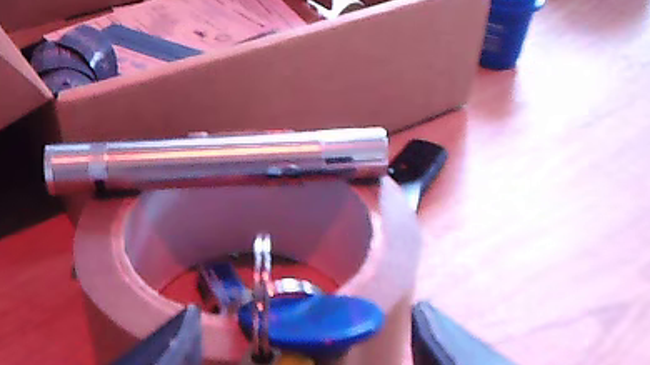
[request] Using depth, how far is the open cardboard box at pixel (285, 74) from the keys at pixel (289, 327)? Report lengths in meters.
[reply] They're about 0.140 meters apart.
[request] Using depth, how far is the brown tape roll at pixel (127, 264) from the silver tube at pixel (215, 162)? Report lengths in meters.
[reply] They're about 0.043 meters apart.
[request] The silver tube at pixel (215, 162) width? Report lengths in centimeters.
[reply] Something like 1.5 centimeters.
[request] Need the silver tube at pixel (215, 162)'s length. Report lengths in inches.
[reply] My estimate is 4.3 inches.
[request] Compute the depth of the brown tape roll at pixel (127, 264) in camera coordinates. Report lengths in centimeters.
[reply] The brown tape roll at pixel (127, 264) sits about 21.6 centimeters away.
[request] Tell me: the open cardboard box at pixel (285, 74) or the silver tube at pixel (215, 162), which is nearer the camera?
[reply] The silver tube is closest.
